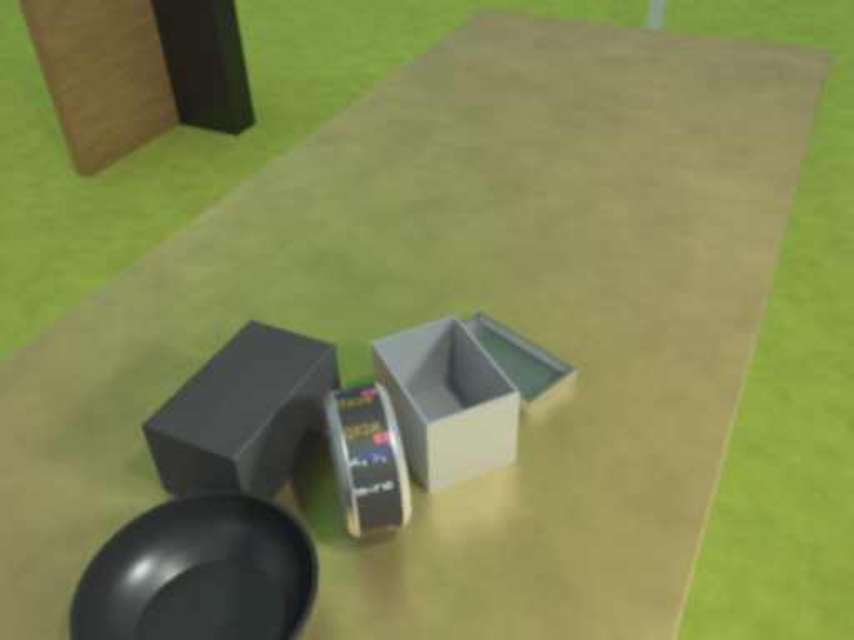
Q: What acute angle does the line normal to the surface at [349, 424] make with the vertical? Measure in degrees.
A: 14
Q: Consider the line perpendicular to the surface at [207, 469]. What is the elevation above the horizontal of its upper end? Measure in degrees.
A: 0
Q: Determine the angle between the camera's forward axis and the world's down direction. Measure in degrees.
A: 52
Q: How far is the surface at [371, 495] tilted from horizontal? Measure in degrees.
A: 71
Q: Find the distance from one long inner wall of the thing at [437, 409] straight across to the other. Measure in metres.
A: 0.058
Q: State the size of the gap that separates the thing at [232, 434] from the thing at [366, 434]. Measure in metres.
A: 0.019
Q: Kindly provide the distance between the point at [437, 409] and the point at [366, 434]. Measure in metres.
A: 0.132
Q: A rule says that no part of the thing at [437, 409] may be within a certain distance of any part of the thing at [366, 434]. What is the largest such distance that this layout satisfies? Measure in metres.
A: 0.012
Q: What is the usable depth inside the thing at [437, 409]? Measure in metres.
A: 0.059
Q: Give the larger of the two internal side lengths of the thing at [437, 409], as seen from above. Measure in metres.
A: 0.082
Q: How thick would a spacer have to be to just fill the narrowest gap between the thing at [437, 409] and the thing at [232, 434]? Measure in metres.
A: 0.023
